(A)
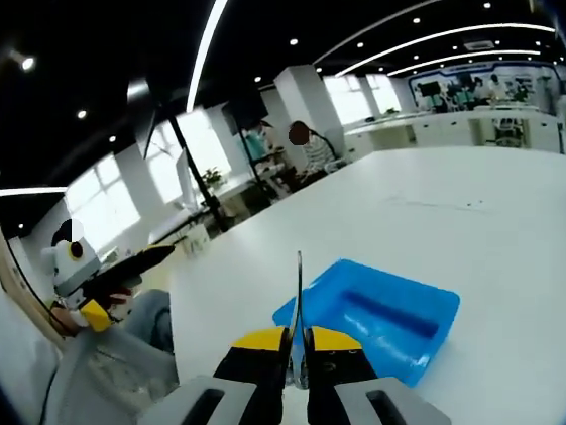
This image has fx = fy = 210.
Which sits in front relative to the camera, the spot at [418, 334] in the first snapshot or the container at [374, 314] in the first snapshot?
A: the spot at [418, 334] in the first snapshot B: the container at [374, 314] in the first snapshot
A: the spot at [418, 334] in the first snapshot
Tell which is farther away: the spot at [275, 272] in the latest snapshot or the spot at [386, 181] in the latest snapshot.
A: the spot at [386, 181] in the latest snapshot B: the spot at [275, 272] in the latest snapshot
A: the spot at [386, 181] in the latest snapshot
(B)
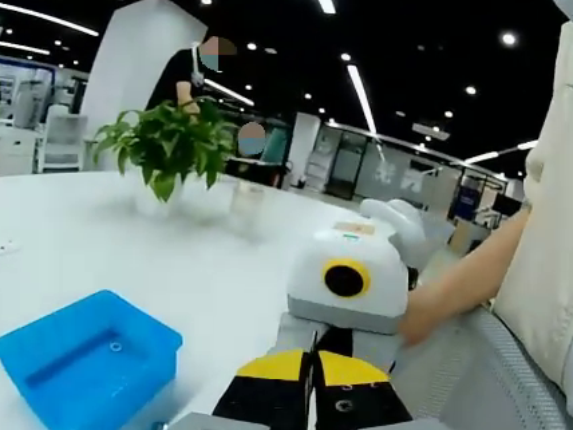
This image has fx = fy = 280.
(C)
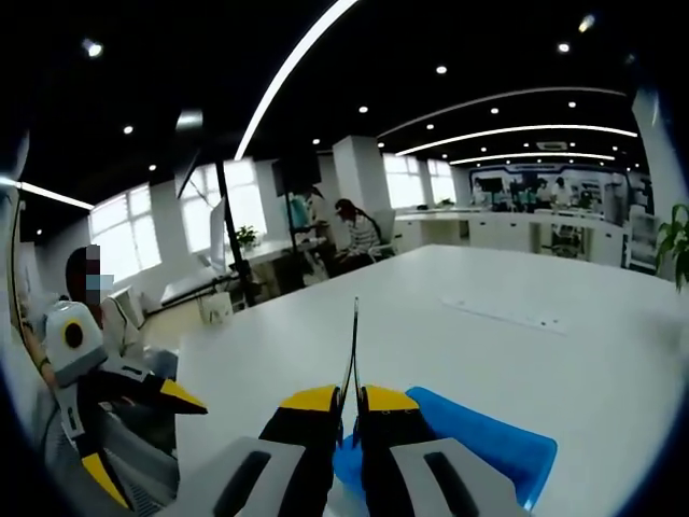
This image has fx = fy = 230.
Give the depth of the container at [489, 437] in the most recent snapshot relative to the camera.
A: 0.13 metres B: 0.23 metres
A: 0.13 metres
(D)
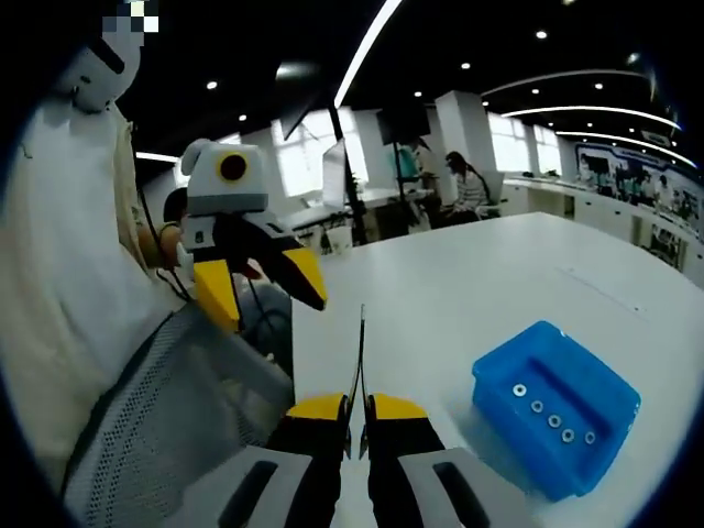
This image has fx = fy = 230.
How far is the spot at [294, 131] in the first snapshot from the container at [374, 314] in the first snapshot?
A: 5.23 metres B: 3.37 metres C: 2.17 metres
C: 2.17 metres
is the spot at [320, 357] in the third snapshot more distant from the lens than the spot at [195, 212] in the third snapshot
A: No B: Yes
A: No
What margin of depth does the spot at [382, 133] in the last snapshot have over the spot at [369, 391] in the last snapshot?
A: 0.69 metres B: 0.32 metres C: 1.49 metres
C: 1.49 metres
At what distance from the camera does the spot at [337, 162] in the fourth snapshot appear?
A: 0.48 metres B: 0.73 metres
B: 0.73 metres
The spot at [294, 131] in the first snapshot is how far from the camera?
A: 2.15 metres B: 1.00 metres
A: 2.15 metres
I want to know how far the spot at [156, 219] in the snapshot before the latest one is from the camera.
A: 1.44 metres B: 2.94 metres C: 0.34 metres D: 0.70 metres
B: 2.94 metres
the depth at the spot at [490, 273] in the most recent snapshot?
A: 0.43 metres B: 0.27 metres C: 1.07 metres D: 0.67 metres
A: 0.43 metres
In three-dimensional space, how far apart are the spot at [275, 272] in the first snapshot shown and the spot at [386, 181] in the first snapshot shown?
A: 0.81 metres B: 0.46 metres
B: 0.46 metres
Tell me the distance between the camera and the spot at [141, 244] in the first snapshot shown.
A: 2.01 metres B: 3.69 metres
B: 3.69 metres
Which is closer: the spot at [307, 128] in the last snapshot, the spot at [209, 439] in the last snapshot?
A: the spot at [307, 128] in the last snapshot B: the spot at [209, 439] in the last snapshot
B: the spot at [209, 439] in the last snapshot
